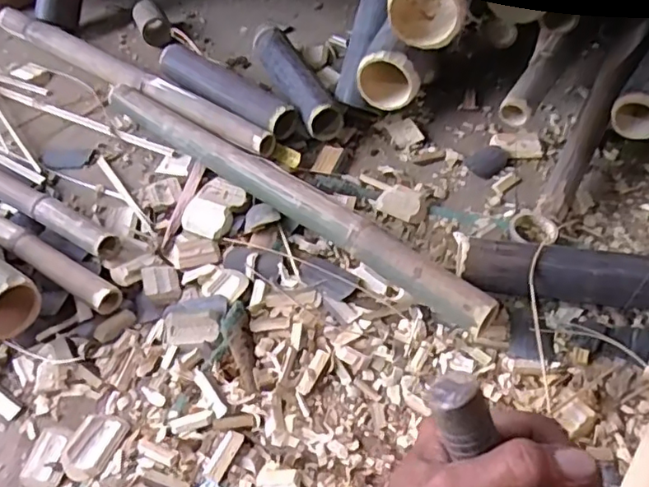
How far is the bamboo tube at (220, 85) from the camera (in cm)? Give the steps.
Endpoints: (161, 53), (295, 127)
Physical size ≈ 23.6 cm
Size in the image = √((295 - 161)² + (127 - 53)²) = 153 px
Focal length ≈ 580 px
Depth = focal length × physical size / size in the image = 580 × 23.6 / 153 = 89.5 cm
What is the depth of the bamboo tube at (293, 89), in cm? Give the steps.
Endpoints: (260, 28), (336, 136)
Physical size ≈ 20.3 cm
Size in the image = √((336 - 260)² + (136 - 28)²) = 132 px
Depth = focal length × physical size / size in the image = 580 × 20.3 / 132 = 89.2 cm
